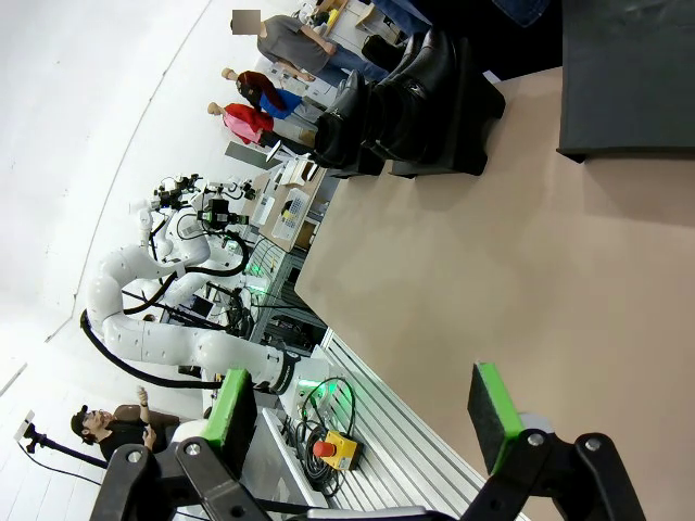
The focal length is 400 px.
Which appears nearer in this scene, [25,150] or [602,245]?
[602,245]

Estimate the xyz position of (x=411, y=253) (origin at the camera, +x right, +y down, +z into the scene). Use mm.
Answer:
(125, -35, 709)

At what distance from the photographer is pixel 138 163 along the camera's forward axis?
10.015ft

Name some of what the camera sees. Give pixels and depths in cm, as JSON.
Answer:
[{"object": "bare stand", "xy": [629, 76], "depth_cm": 30.6}, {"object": "shoes", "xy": [401, 91], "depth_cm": 55.9}]

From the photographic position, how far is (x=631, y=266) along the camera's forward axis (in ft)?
1.151

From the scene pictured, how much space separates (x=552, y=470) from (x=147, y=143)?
3618mm

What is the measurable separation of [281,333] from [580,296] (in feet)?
7.544

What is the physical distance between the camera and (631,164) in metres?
0.367

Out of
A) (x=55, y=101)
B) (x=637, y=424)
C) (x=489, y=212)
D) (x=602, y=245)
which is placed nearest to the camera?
(x=637, y=424)

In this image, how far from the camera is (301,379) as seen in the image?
1.042 m

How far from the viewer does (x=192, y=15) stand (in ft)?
9.215

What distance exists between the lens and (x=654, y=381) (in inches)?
11.07

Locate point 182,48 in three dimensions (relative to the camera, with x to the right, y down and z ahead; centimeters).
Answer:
(-138.0, -195.3, 287.2)

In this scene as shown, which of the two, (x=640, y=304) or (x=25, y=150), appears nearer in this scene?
(x=640, y=304)

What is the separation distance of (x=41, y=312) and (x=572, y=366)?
422.4cm

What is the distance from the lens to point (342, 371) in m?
1.010

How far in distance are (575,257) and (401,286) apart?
0.336 metres

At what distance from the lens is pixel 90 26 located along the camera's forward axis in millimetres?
2518
